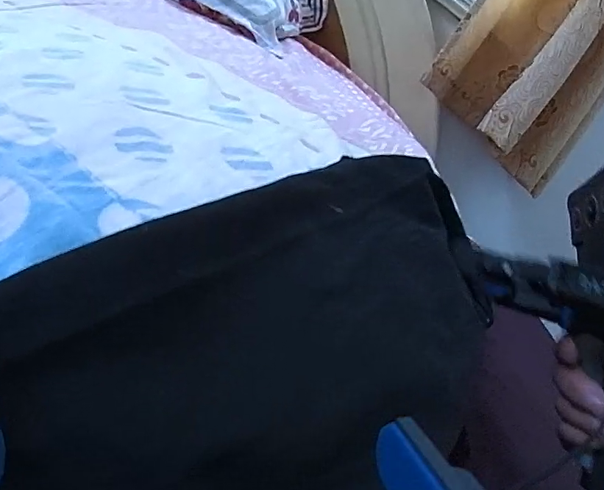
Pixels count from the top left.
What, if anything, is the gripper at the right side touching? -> It appears to be touching the end of the black fabric.
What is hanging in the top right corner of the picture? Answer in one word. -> Curtain
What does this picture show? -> A black garment lies along the edge of a bed with a patterned sheet, while a hand at the right holds a dark gripper device near a patterned curtain.
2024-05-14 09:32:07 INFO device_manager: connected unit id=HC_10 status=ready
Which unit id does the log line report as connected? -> The connected unit id is HC_10.
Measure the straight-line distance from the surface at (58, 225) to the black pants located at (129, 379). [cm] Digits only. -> 7
